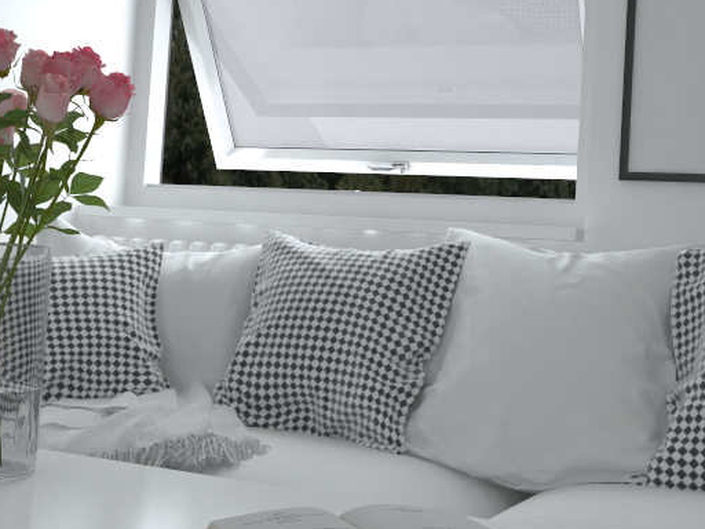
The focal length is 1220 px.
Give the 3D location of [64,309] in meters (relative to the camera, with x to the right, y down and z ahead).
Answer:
(-0.61, 0.09, 2.61)

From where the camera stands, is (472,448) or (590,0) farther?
(590,0)

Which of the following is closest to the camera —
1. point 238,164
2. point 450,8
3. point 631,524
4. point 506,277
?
point 631,524

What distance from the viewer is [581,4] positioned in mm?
3151

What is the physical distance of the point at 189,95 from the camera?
8.56 meters

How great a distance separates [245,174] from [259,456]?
623 cm

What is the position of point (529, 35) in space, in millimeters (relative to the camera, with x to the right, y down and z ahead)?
(480, -622, 3276)

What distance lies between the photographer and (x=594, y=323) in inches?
91.5

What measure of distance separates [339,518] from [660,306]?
1.19 m

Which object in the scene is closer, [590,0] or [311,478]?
[311,478]

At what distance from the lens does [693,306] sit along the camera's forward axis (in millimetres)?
2338

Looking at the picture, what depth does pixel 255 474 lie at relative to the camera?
2131 mm

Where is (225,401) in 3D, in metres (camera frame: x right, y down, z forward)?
(-0.27, 0.29, 2.60)

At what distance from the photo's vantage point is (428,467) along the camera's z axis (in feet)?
7.58

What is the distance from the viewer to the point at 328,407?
251 centimetres

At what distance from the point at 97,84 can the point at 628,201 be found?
154 centimetres

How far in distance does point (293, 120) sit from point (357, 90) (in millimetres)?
255

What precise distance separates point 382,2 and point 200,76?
678 millimetres

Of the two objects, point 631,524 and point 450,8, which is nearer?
point 631,524

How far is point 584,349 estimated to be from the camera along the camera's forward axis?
7.54 feet

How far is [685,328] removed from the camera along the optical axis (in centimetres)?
233

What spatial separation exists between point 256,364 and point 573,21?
4.31ft

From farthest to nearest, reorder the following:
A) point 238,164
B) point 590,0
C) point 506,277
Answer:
point 238,164 > point 590,0 > point 506,277
